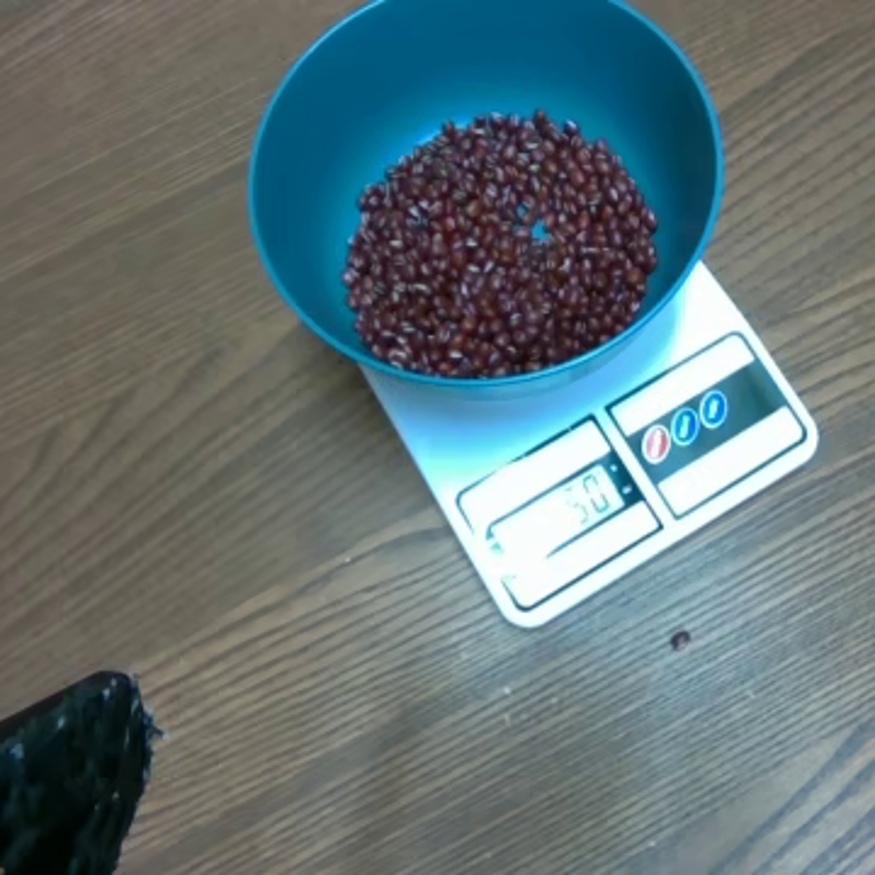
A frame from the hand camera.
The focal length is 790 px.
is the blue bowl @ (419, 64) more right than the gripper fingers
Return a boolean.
false

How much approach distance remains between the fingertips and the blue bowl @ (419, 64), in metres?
Approx. 0.286 metres.

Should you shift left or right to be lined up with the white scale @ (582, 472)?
Right for the white scale @ (582, 472).

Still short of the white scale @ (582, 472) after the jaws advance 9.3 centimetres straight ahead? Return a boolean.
true

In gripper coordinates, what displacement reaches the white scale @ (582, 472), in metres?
Move the gripper 0.021 metres to the right, 0.084 metres down and 0.218 metres forward.

